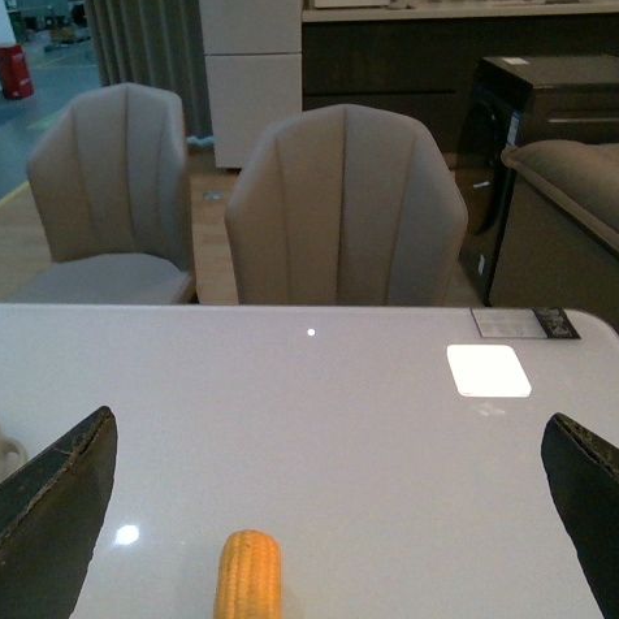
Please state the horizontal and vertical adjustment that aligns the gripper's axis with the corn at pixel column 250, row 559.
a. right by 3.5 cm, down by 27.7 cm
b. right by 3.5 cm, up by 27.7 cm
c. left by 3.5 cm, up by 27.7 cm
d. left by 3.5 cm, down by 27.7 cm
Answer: d
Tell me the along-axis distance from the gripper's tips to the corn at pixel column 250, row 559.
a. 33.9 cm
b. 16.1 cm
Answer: b
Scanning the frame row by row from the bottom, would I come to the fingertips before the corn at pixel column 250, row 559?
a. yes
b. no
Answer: b
